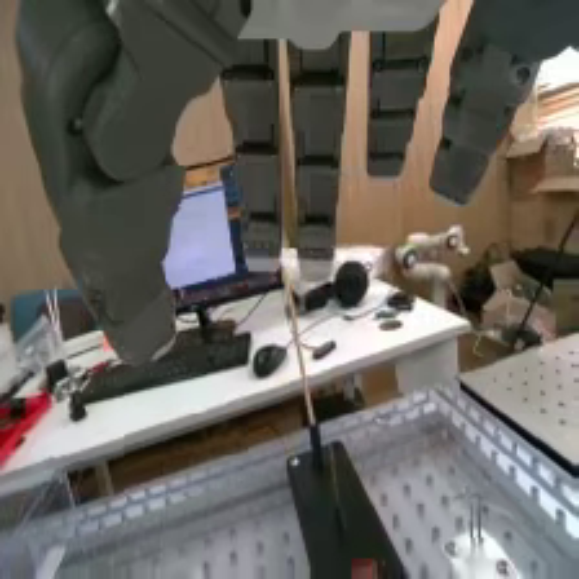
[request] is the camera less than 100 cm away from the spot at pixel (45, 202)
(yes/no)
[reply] No
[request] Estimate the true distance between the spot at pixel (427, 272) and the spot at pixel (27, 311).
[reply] 267.8 cm
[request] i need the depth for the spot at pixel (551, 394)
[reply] 42.0 cm
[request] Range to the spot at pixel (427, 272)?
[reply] 252.8 cm
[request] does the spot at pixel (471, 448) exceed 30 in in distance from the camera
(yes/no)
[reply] No
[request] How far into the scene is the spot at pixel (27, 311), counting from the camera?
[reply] 223.2 cm
